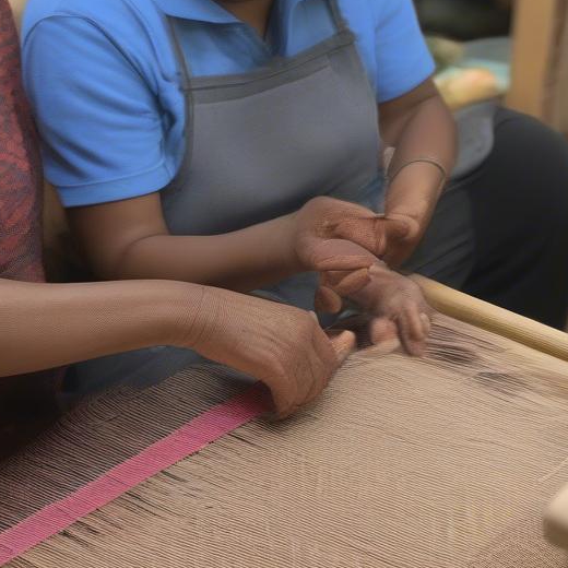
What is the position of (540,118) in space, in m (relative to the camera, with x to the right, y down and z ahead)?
(0.47, -0.31, 2.71)

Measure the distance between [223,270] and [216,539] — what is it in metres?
0.41

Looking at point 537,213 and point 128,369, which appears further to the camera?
point 537,213

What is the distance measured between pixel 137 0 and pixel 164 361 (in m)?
0.41

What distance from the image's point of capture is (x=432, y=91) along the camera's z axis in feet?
6.57

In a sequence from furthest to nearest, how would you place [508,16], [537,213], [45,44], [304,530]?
[508,16], [537,213], [45,44], [304,530]

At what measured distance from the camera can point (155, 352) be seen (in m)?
1.64

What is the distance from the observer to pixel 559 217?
2.20 metres

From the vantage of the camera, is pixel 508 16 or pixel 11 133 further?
pixel 508 16

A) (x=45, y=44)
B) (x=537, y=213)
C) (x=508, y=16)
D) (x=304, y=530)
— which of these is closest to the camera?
(x=304, y=530)

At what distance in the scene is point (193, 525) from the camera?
4.31ft

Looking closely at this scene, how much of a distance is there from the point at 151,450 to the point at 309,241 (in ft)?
1.03

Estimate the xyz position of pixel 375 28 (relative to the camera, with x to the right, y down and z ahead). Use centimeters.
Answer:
(12, -33, 190)

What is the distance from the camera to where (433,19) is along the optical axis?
9.66 ft

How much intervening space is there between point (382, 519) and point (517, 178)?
95 centimetres

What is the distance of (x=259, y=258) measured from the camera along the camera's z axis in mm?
1620

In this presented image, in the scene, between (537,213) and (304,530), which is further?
(537,213)

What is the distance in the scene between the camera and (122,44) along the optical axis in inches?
63.5

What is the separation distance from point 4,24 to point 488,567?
77 centimetres

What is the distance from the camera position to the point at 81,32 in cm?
159

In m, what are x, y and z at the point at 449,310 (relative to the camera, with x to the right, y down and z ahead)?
(0.20, 0.03, 1.77)

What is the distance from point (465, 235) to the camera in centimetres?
212

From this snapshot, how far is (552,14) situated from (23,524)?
1637 mm
